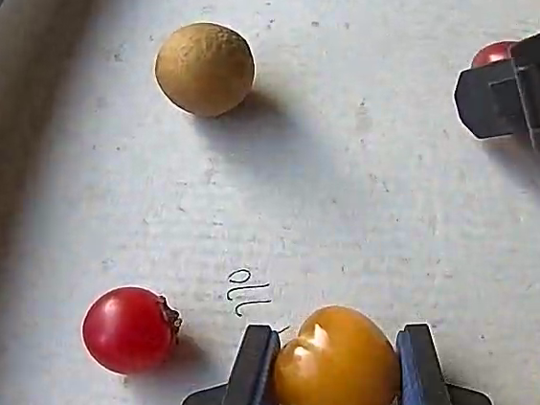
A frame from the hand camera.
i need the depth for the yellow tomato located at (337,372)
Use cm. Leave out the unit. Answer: 10.5
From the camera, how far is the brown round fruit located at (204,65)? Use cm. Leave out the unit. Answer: 14.4
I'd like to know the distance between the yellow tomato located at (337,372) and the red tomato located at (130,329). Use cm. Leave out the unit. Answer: 4.4
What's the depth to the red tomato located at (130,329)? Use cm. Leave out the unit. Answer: 11.4
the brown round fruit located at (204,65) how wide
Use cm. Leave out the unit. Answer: 2.6
